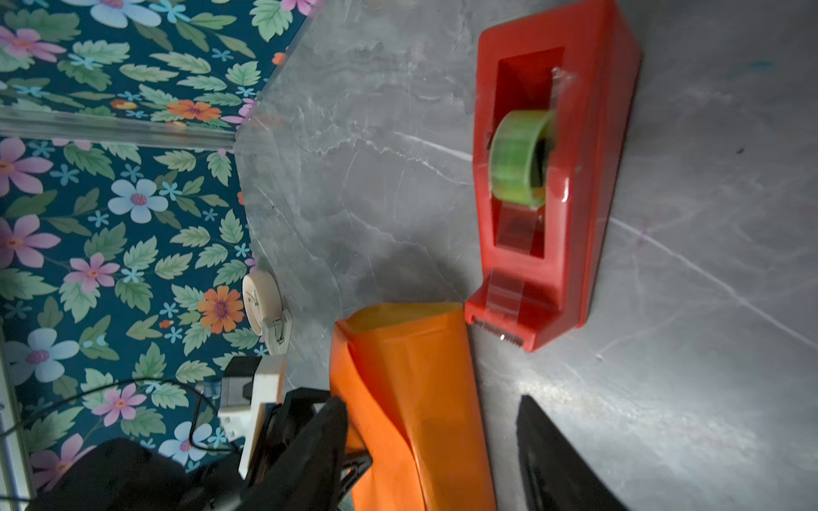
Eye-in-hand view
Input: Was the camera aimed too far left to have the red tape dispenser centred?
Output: Yes.
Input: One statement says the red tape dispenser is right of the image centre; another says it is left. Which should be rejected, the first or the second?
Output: The second.
